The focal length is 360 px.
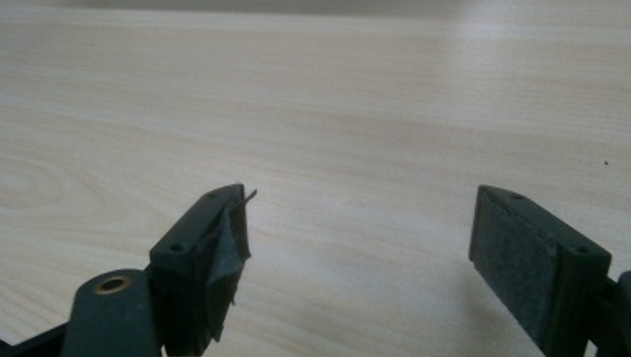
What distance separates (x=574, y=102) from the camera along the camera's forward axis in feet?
0.466

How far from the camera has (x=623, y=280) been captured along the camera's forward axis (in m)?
0.060

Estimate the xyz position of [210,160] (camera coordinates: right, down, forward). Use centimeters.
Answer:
(-5.2, -0.9, 17.9)

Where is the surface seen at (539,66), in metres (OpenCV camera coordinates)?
(0.099, -0.050, 0.155)

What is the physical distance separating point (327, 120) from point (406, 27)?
0.071 meters

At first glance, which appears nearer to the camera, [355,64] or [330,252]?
[330,252]

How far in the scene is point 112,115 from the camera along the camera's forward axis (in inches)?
8.57

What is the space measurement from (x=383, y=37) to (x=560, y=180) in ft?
0.369

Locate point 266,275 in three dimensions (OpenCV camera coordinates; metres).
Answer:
(-0.019, 0.038, 0.141)

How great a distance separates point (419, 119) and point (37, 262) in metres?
0.193

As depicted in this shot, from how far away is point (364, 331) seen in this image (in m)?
0.121

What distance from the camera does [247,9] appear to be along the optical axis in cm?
23.7

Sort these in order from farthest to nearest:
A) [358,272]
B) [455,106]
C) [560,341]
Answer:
[455,106] → [358,272] → [560,341]

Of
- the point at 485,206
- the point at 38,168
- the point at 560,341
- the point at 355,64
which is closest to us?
the point at 560,341

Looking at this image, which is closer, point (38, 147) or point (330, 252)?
point (330, 252)

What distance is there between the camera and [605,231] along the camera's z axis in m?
0.116

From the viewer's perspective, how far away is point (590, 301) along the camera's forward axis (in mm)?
63

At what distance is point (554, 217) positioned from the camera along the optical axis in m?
0.074

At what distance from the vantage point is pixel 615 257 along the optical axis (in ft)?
0.367

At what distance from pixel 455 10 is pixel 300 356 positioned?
0.592 ft

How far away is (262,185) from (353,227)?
0.156 ft

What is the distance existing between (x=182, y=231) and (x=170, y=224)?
102mm

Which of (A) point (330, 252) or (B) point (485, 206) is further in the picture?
(A) point (330, 252)
